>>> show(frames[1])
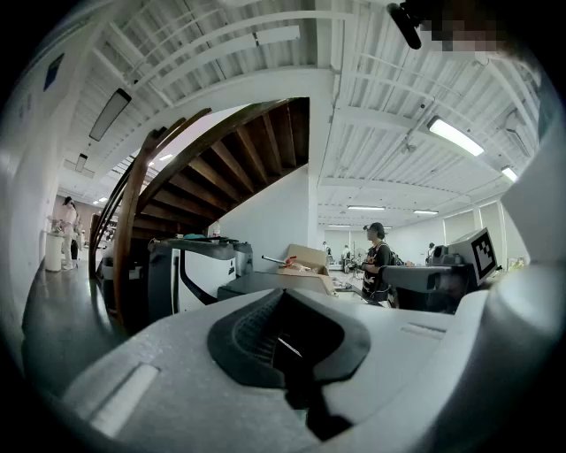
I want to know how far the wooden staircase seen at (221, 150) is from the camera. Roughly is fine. Maybe 1.2 m.
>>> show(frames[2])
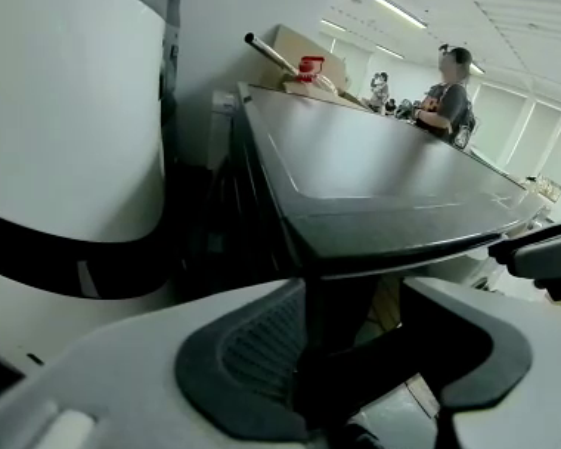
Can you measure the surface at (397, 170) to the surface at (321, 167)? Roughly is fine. About 0.1 m apart.
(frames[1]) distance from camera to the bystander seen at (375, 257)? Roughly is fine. The camera is 1.2 m from the bystander seen at (375, 257).
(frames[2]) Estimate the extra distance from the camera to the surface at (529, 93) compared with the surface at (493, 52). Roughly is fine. by 0.4 m
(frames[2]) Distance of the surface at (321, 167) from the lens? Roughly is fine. Roughly 0.2 m from the viewpoint.
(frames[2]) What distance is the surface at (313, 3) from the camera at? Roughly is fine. Close to 1.0 m.
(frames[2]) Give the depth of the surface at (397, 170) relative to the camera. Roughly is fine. 0.2 m from the camera.
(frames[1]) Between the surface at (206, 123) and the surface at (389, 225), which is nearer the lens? The surface at (206, 123) is nearer.
